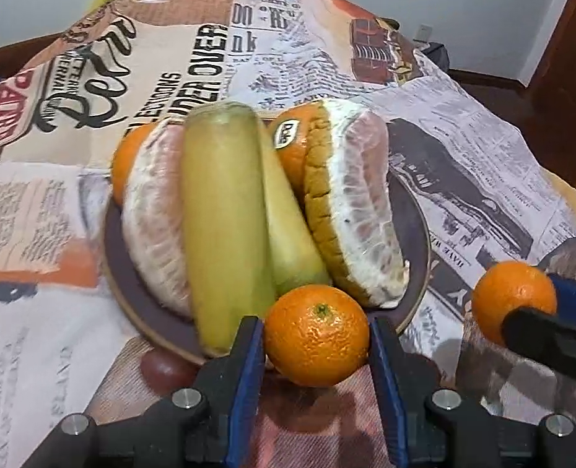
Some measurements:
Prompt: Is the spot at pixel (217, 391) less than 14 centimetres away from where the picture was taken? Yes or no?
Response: Yes.

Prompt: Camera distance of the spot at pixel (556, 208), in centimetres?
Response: Approximately 31.0 centimetres.

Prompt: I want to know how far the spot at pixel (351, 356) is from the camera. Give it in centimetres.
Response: Approximately 10.6 centimetres.

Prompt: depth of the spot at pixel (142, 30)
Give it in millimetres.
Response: Approximately 441 millimetres.

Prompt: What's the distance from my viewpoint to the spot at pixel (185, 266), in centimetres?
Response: Approximately 15.9 centimetres.

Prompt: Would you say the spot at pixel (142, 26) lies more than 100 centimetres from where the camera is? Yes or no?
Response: No.

